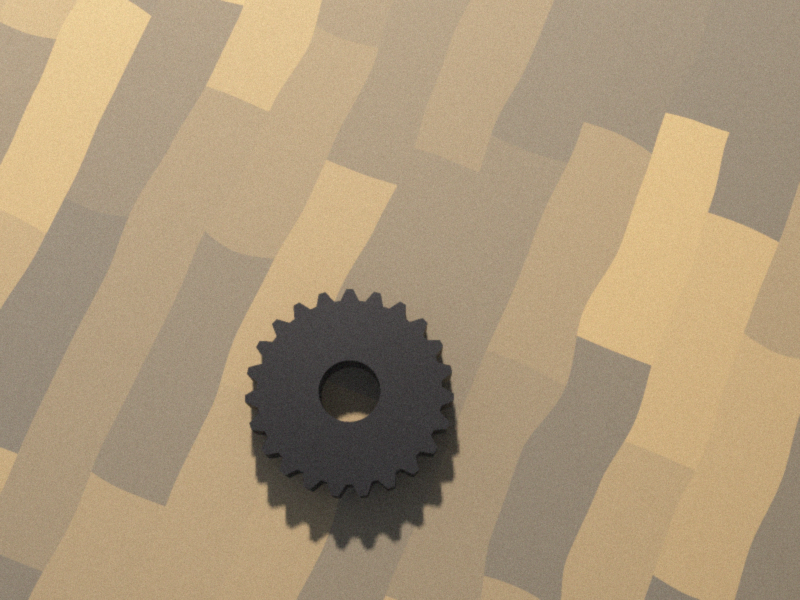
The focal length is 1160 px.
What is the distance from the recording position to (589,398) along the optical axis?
0.840 ft

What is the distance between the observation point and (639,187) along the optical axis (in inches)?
10.50

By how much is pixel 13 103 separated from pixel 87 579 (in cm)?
11.1

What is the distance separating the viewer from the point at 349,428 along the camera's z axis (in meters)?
0.245

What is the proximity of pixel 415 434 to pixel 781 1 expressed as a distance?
137 millimetres

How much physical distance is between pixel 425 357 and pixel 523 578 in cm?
5.2

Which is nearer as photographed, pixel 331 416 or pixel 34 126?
pixel 331 416

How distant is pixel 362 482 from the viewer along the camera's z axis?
24.3 centimetres

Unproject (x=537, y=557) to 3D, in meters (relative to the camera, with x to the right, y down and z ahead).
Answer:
(0.029, 0.055, 0.249)

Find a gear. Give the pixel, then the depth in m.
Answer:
(329, 352), 0.249 m

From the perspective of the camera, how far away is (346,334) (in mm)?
250

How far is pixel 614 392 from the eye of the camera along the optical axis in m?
0.256

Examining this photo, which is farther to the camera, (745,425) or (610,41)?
(610,41)

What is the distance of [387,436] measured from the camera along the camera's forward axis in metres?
0.245

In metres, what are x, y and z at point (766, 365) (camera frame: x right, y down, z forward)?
(0.081, 0.015, 0.258)

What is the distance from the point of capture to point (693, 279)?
0.262 m

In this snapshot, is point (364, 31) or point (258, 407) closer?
point (258, 407)

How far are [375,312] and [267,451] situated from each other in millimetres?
38
